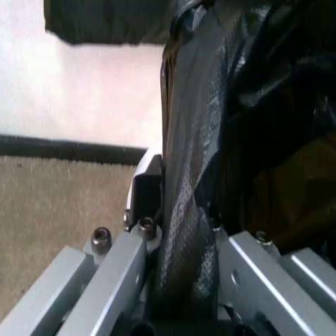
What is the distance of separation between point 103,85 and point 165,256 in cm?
34.9

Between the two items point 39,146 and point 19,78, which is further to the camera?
point 39,146

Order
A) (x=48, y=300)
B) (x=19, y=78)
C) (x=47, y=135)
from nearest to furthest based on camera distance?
(x=48, y=300) → (x=19, y=78) → (x=47, y=135)

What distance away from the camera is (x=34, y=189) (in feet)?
1.489

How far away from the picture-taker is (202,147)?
88 mm

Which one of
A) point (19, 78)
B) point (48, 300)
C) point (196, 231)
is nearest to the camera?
point (48, 300)

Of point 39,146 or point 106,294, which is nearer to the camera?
point 106,294

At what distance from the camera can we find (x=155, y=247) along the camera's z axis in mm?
92

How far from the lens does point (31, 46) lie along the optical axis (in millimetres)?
307

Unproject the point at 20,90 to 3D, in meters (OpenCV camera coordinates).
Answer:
(-0.247, -0.097, 0.355)

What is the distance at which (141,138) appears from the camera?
52.2cm

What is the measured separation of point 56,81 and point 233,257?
0.370 meters

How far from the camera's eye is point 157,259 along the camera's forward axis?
89 millimetres

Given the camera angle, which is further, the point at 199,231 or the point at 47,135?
the point at 47,135

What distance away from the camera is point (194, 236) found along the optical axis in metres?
0.086

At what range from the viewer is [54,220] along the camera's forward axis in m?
0.449

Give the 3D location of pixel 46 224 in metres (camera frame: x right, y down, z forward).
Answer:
(-0.250, 0.088, 0.439)

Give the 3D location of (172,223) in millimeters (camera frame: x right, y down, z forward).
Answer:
(1, 16, 87)

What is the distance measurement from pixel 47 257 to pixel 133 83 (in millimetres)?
300

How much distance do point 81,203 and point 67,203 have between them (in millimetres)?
30

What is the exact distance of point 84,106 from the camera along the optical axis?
0.414 meters
